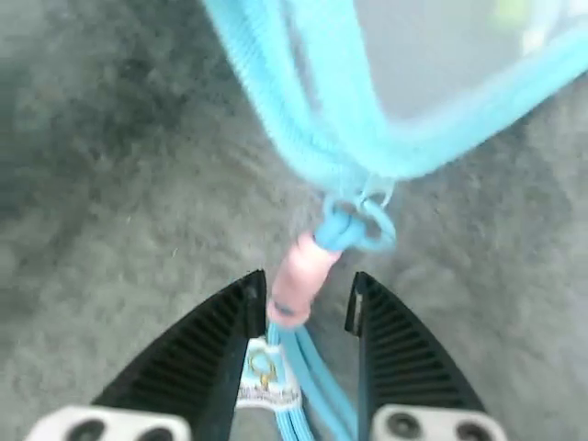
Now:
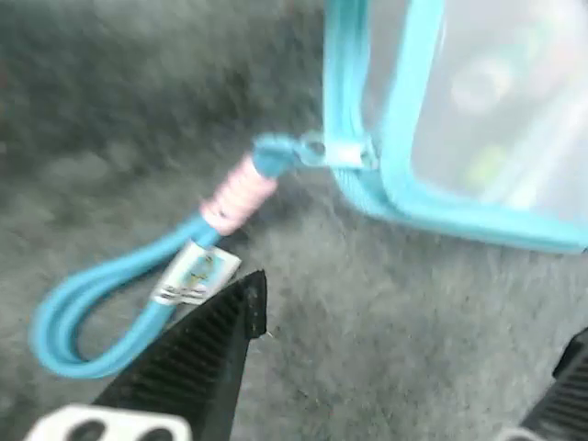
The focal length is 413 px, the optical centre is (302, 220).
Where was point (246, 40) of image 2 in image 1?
[129, 8]
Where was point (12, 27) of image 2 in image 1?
out of view
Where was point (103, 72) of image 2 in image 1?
out of view
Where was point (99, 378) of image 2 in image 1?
out of view
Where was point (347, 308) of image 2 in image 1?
hidden
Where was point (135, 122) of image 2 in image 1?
[39, 174]
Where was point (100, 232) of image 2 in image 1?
[55, 314]
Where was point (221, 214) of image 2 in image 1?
moved
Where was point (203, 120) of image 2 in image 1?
[115, 140]
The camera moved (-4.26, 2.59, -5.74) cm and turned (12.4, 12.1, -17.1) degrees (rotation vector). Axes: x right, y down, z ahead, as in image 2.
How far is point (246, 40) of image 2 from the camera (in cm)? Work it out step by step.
Same point in image 1: (129, 8)
Lens distortion: small
Corrected for the turn = (129, 8) rotated by (-12.4, -12.1, 17.1) degrees = (100, 43)
Disparity in x = 100 - 246 = -146 px
Pixels from centre = 100 - 302 = -202 px
Depth = (focal length * move right - pixels from centre * move ahead) / disparity = (413 * (-4.26) - (-202) * (-5.74)) / (-146) = (-1759.38 - 1159.48) / (-146) = -2918.86 / (-146) = 20.0 cm
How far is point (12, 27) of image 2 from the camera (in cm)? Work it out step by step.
Same point in image 1: out of view, so can't triangulate
Estimated depth ~ 17.3 cm
